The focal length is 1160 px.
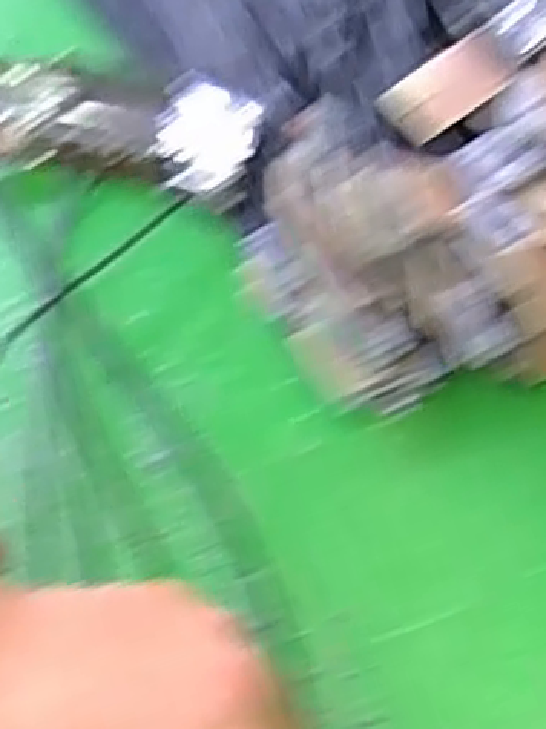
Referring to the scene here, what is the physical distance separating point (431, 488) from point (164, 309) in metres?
0.101

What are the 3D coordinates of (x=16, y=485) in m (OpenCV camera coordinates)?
(-0.075, 0.035, 0.342)

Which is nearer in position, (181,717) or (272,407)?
(181,717)

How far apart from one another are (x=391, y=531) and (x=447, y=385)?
0.050m

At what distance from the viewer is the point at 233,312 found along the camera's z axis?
1.194 feet

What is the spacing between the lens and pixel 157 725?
0.232m

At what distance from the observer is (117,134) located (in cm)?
38.7

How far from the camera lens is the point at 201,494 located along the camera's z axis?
33.8 cm

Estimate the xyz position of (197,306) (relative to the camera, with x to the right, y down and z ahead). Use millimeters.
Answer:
(-24, -19, 366)

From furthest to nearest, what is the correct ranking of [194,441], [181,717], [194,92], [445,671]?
[194,92]
[194,441]
[445,671]
[181,717]

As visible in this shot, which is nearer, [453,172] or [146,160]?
[453,172]

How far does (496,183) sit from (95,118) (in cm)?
13.7

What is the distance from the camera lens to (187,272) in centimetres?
37.3

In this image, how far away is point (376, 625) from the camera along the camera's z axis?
319mm

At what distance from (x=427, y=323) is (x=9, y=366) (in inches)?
5.04

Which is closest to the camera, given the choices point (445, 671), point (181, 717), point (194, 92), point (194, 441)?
point (181, 717)

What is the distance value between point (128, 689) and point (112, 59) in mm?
230

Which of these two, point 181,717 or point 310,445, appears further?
point 310,445

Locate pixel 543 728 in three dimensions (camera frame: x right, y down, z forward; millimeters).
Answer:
(72, 96, 306)

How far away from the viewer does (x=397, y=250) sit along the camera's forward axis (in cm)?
34.2

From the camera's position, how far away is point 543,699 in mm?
310

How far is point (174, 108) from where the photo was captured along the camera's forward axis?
385 millimetres

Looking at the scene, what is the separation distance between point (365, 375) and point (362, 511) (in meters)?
0.040
